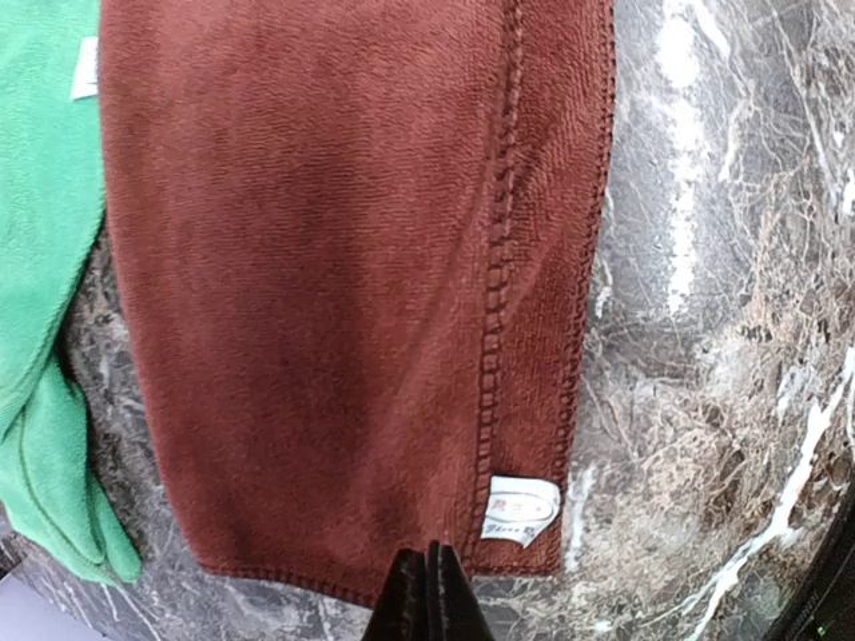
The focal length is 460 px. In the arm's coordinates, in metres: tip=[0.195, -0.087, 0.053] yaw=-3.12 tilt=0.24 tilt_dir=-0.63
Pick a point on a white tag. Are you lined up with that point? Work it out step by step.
White tag: at (524, 506)
Where the gripper would land: (448, 482)
Offset right in the image ≈ 0.022 m
Offset up in the image ≈ -0.010 m
Image right, in the arm's axes = (cos(yaw), sin(yaw)) = (cos(-3.12), sin(-3.12)) = (-1.000, -0.022)
Image up, in the arm's axes = (-sin(yaw), cos(yaw)) = (0.022, -1.000)
Move = offset right × image right + offset up × image up = 0.022 × (-1.000, -0.022) + (-0.010) × (0.022, -1.000) = (-0.022, 0.010) m
New position = tip + move = (0.195, -0.087) + (-0.022, 0.010) = (0.173, -0.077) m
Length of the move = √((-0.022)² + 0.010²) = 0.024 m
Lined up (within 0.02 m)? 0.024 ≥ 0.02, so no
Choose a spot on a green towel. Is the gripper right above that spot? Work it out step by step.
Green towel: at (51, 170)
Where the gripper would land: (448, 482)
Offset right in the image ≈ -0.154 m
Offset up in the image ≈ 0.101 m
Image right, in the arm's axes = (cos(yaw), sin(yaw)) = (cos(-3.12), sin(-3.12)) = (-1.000, -0.022)
Image up, in the arm's axes = (-sin(yaw), cos(yaw)) = (0.022, -1.000)
Move = offset right × image right + offset up × image up = -0.154 × (-1.000, -0.022) + 0.101 × (0.022, -1.000) = (0.156, -0.098) m
New position = tip + move = (0.195, -0.087) + (0.156, -0.098) = (0.351, -0.185) m
Length of the move = √(0.156² + (-0.098)²) = 0.184 m
Lined up (within 0.02 m)? 0.184 ≥ 0.02, so no
